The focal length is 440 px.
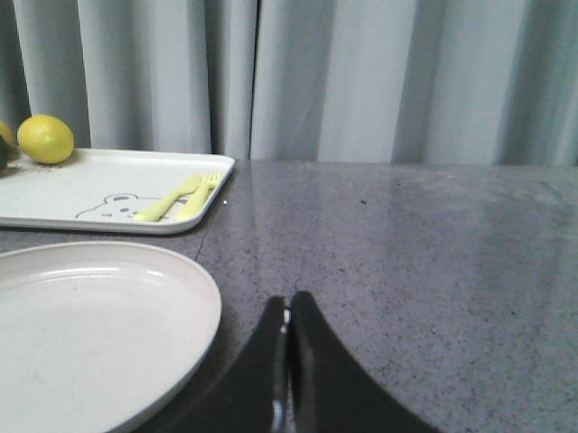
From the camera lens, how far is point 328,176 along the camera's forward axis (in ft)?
2.073

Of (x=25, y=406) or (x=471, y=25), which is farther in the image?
(x=471, y=25)

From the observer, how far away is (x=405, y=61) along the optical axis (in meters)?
0.665

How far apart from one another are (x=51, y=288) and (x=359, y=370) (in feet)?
0.991

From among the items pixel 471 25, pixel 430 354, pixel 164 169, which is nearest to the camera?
pixel 430 354

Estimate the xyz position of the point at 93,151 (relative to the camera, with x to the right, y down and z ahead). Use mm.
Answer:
(-284, -81, 660)

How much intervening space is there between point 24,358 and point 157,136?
1.660 feet

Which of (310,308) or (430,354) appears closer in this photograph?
(310,308)

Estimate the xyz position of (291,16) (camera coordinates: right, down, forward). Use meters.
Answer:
(0.007, -0.272, 0.642)

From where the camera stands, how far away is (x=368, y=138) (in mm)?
715

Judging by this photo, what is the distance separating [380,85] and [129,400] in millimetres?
580

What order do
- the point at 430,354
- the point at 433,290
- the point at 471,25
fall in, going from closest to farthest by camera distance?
the point at 430,354 → the point at 433,290 → the point at 471,25

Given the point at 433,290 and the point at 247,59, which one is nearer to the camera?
the point at 433,290

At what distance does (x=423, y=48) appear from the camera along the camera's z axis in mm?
676

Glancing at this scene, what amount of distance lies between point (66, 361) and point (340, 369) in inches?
9.13

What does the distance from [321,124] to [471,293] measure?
44.1 cm

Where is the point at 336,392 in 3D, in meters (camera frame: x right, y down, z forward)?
(0.008, 0.029, 0.070)

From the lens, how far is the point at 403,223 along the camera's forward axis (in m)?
0.472

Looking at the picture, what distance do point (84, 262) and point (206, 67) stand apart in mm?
426

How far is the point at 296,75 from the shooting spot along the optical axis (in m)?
0.686

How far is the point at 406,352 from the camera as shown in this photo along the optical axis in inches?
10.72

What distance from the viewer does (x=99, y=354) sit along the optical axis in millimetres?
263

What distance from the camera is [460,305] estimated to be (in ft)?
1.065
